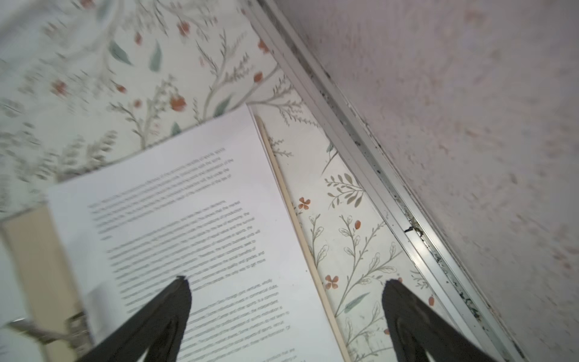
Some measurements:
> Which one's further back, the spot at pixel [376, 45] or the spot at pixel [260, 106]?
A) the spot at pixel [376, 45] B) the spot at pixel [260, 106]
B)
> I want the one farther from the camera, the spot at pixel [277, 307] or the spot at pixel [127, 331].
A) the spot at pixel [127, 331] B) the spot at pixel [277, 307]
B)
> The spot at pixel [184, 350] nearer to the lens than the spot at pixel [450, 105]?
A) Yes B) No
B)
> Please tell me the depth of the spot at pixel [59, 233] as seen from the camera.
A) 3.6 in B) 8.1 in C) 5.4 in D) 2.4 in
B)
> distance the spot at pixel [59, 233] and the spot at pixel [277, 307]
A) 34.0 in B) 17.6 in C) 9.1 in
C)
